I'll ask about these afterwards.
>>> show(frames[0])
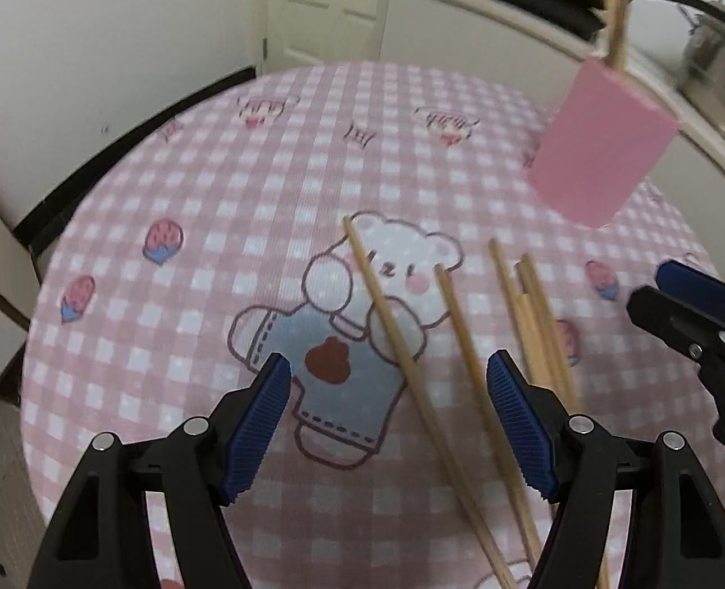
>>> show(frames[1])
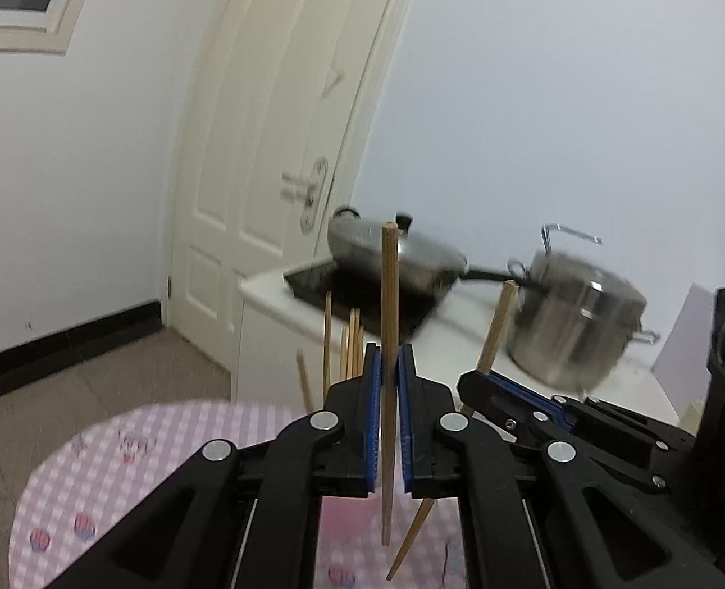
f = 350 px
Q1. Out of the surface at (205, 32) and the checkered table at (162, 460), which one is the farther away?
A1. Farther: the surface at (205, 32)

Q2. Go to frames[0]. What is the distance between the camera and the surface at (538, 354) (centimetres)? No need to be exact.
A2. The surface at (538, 354) sits about 16 centimeters away.

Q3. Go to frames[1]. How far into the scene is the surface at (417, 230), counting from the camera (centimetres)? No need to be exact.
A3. 97 centimeters from the camera.

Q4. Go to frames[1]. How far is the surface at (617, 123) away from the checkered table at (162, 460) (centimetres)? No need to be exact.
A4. Close to 116 centimeters.

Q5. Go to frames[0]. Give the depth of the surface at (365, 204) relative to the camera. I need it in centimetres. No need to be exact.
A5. About 20 centimeters.

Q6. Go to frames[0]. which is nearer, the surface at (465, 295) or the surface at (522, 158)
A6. Looks like the surface at (465, 295).

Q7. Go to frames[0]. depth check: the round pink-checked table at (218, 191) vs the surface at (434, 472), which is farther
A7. The round pink-checked table at (218, 191) sits farther back.

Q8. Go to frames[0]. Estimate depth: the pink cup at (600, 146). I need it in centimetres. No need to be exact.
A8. That's 16 centimeters.

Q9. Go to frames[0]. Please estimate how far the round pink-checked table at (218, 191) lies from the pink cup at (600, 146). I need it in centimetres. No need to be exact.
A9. Straight line: 24 centimeters.

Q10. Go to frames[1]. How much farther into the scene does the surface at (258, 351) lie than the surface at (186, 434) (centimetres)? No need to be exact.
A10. I'd say 29 centimeters.

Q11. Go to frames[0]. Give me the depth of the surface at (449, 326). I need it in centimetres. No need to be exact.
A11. That's 16 centimeters.

